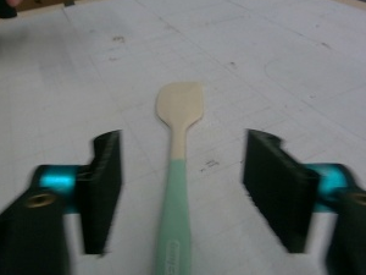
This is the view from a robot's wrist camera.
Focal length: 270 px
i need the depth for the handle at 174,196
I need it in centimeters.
The handle at 174,196 appears at a camera distance of 17.3 centimetres.

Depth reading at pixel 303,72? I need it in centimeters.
The depth of pixel 303,72 is 28.5 centimetres.

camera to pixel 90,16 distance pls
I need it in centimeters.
The range from the camera to pixel 90,16 is 41.2 centimetres.

